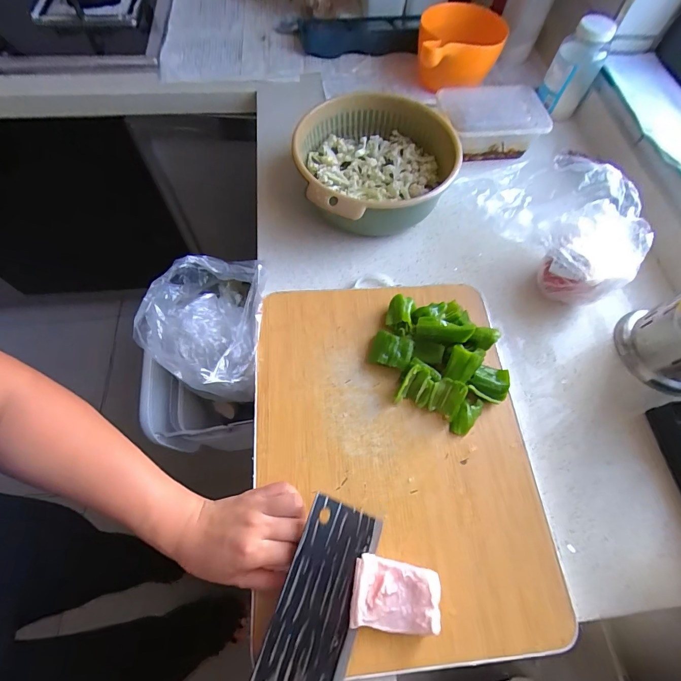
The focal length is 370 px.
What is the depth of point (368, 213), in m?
0.504
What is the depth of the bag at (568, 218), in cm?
51.9
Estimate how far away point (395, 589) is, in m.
0.325
